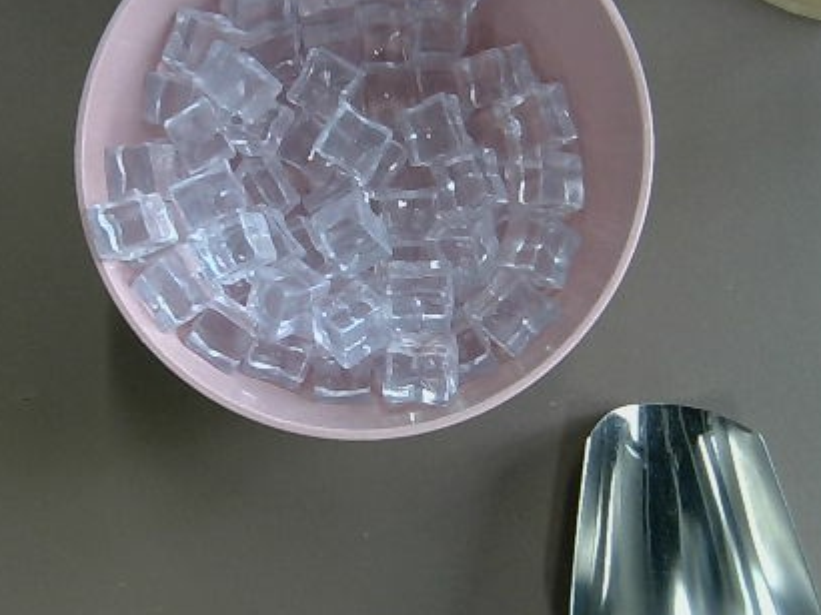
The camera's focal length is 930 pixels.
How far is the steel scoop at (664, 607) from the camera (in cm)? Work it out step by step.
True size ≈ 9.4 cm
Edges: (571, 607), (819, 607)
Size in the image = 819 − 571 = 248 px
Depth = focal length × true size ÷ size in the image = 930 × 9.4 ÷ 248 = 35.2 cm
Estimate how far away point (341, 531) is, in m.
0.41
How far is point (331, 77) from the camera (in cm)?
37.3
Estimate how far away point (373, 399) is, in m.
0.34
